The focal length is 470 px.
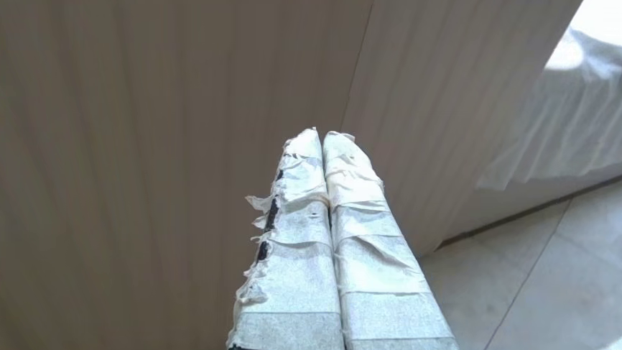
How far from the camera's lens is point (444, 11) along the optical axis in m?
0.56

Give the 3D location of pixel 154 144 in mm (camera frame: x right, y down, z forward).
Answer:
(-166, -32, 487)

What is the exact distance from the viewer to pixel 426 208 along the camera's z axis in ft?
3.04

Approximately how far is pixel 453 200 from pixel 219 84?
2.089 feet

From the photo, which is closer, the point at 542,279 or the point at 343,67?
the point at 343,67

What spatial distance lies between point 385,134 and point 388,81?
101 mm

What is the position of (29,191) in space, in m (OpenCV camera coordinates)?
(-0.281, 0.016, 0.449)

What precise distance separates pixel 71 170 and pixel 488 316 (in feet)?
3.03

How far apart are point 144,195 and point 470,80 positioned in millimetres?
478

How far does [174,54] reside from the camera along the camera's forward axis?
1.388 feet

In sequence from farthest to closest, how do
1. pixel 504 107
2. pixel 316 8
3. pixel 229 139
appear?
pixel 504 107
pixel 229 139
pixel 316 8

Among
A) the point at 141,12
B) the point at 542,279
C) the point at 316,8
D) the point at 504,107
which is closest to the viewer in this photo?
the point at 141,12

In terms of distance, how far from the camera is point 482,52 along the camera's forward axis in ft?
2.14

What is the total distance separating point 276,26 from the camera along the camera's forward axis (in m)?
0.46

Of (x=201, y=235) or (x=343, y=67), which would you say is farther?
(x=201, y=235)

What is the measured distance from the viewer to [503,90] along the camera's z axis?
2.464 feet

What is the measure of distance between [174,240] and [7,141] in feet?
0.87

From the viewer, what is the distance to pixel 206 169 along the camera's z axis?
0.55 metres

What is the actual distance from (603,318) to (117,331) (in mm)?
1053

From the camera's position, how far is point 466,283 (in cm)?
110.0

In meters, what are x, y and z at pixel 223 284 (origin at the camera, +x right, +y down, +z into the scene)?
(-0.145, 0.180, 0.766)

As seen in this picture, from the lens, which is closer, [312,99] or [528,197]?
[312,99]

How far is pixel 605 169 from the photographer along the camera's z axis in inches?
52.80
